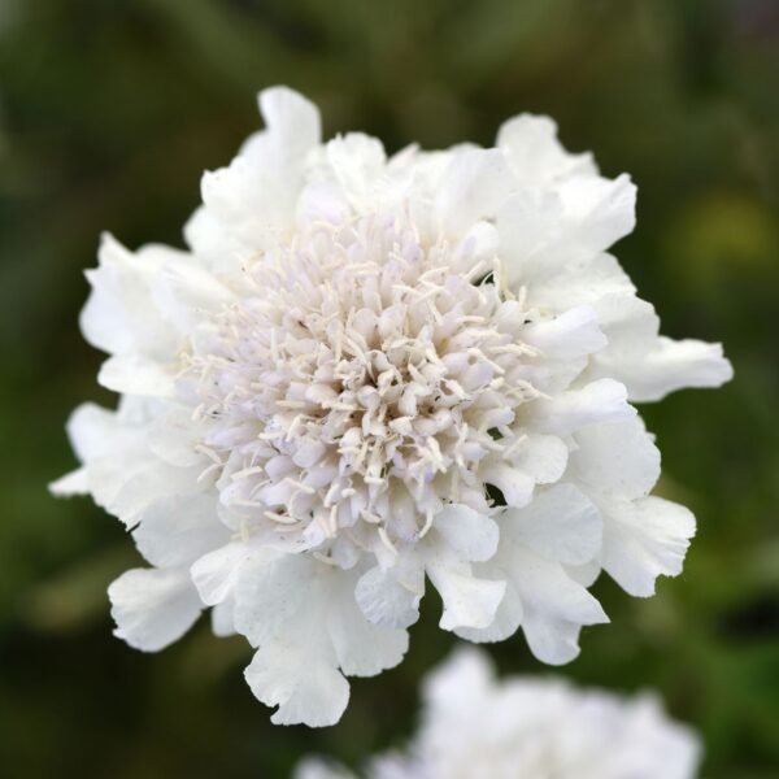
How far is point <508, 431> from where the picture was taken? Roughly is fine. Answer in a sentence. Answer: Point <508, 431> has a depth from the camera of 138 millimeters.
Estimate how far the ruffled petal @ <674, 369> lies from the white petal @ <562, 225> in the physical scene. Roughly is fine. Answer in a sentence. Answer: Taking depth into account, the white petal @ <562, 225> and the ruffled petal @ <674, 369> are 14 millimeters apart.
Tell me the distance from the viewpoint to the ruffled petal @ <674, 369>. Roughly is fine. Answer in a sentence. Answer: The depth of the ruffled petal @ <674, 369> is 148 millimeters.
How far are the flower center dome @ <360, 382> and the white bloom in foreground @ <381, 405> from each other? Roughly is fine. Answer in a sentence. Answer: A string stretched from the flower center dome @ <360, 382> to the white bloom in foreground @ <381, 405> would measure 2 millimeters.
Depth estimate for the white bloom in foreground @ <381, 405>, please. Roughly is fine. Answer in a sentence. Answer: The distance from the camera to the white bloom in foreground @ <381, 405> comes out to 140 millimeters.
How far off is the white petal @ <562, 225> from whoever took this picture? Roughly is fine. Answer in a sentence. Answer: The range from the camera to the white petal @ <562, 225> is 146 millimeters.
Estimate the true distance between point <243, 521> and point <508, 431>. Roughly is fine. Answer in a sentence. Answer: The real-world distance between point <243, 521> and point <508, 431> is approximately 21 millimeters.
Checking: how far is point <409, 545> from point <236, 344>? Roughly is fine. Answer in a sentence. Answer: The vector from point <409, 545> to point <236, 344> has a length of 20 millimeters.
